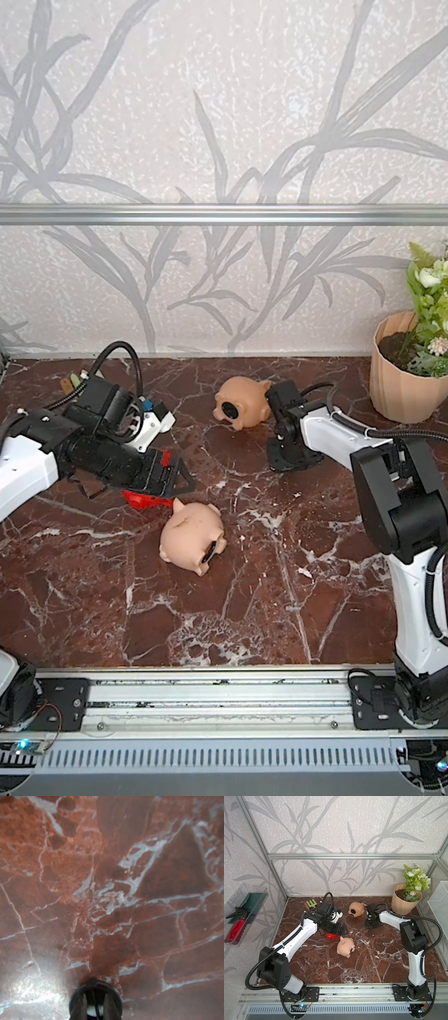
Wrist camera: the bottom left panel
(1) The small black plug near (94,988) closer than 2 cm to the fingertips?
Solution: Yep.
